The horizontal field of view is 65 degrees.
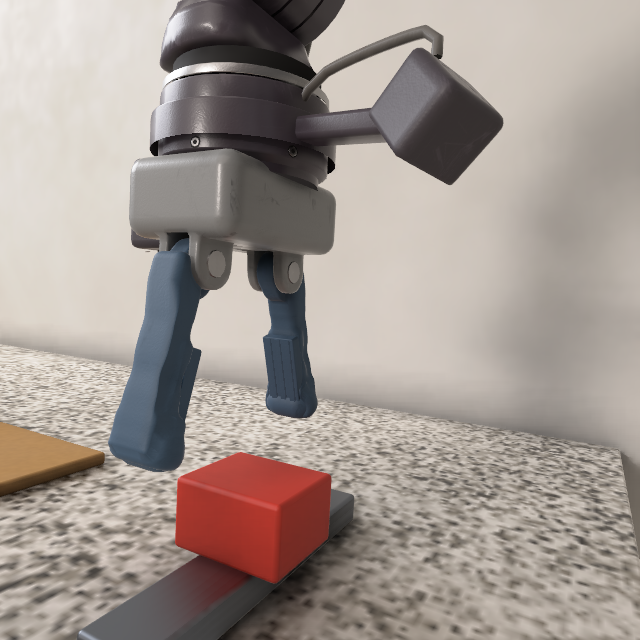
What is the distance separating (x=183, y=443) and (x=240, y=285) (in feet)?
1.48

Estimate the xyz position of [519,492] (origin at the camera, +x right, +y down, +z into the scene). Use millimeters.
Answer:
(122, 105, 307)

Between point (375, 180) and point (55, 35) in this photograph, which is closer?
point (375, 180)

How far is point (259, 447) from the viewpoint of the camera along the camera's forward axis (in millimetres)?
367

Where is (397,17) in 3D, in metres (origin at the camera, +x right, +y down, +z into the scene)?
(0.077, -0.300, 0.499)

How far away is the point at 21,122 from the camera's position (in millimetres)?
798

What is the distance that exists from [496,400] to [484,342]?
5.4 cm

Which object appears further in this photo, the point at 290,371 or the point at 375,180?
the point at 375,180

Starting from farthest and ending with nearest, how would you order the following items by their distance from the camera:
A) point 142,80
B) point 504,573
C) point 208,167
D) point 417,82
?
point 142,80
point 504,573
point 208,167
point 417,82

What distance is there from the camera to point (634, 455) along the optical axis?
412mm

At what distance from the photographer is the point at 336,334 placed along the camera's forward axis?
1.769 feet

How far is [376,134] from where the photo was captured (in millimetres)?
145

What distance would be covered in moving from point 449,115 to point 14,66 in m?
0.93

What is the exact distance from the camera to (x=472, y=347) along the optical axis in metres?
0.47

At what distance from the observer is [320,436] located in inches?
15.87

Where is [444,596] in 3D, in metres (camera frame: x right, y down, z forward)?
(0.048, 0.108, 0.196)

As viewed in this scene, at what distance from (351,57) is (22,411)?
1.353 ft

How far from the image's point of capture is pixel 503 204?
0.46 meters

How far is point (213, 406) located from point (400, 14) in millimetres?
426

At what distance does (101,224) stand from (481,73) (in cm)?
53.1

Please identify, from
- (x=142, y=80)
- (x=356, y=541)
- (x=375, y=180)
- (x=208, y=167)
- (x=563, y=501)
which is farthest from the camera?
(x=142, y=80)

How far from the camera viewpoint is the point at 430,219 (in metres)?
0.49

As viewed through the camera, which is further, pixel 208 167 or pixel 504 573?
pixel 504 573
